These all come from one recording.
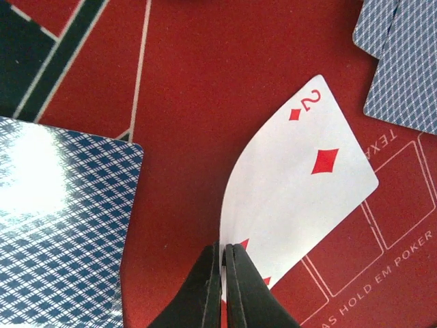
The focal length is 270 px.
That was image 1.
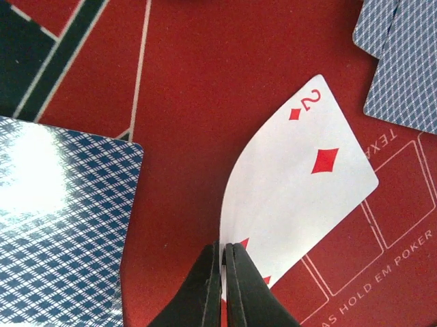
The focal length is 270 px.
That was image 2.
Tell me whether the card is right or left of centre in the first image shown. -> right
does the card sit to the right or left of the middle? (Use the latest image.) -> right
